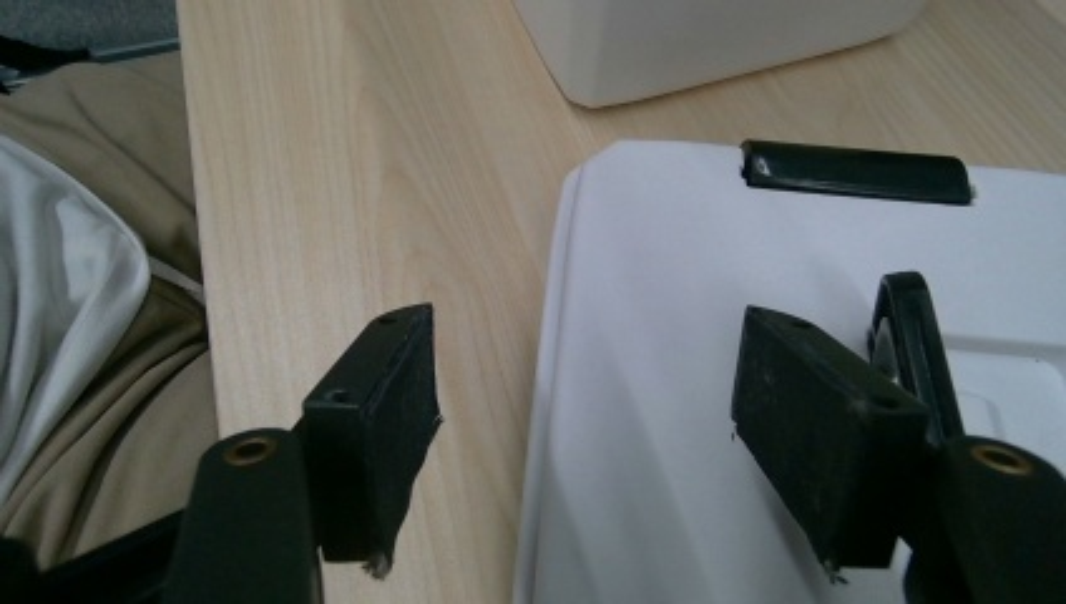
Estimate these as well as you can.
Q1. Based on this photo, what's the distance between the lid at pixel (x=654, y=378) and the black latch at pixel (x=853, y=174), in centimeters?
A1. 9.2

Q2. Which sits closer to the camera, the lid or the black latch, in this frame?
A2. lid

Q3. I'm curious how long the black latch is. (in centimeters)
A3. 6.7

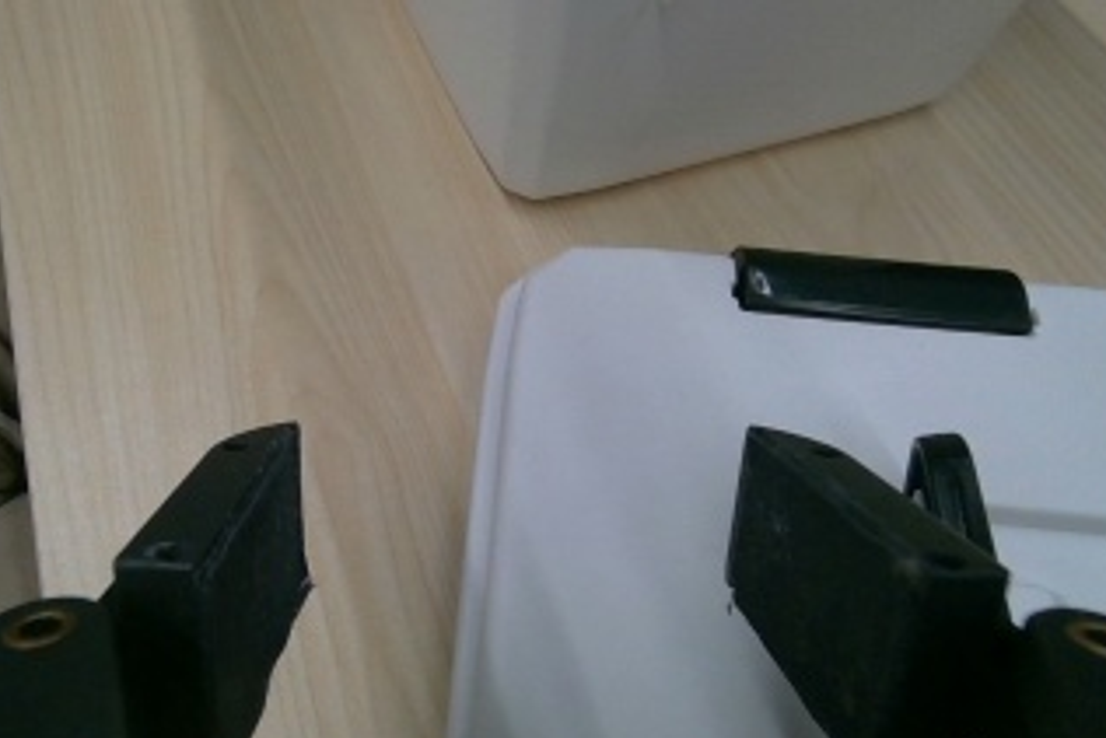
Q4. I'm curious how long the black clip is. (in centimeters)
A4. 6.7

